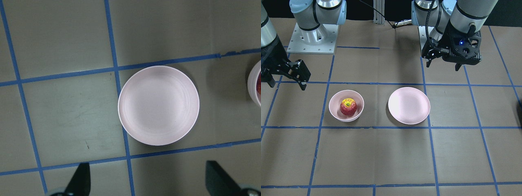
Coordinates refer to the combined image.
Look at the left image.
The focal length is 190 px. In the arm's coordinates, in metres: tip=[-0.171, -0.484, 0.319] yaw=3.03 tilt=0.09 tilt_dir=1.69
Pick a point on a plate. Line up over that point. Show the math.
Plate: at (159, 106)
Where the gripper would land: (134, 97)
Gap right in the image ~ 0.065 m
Gap up in the image ~ -0.024 m
Image right, in the arm's axes = (cos(yaw), sin(yaw)) = (cos(3.03), sin(3.03)) = (-0.994, 0.111)
Image up, in the arm's axes = (-sin(yaw), cos(yaw)) = (-0.111, -0.994)
Move = gap right * image right + gap up * image up = 0.065 * (-0.994, 0.111) + (-0.024) * (-0.111, -0.994) = (-0.062, 0.031) m
Goal = tip + move = (-0.171, -0.484) + (-0.062, 0.031) = (-0.233, -0.453) m
Distance to move = sqrt((-0.062)**2 + 0.031**2) = 0.069 m
Lined up before the move (within 0.02 m)? 0.069 >= 0.02, so no
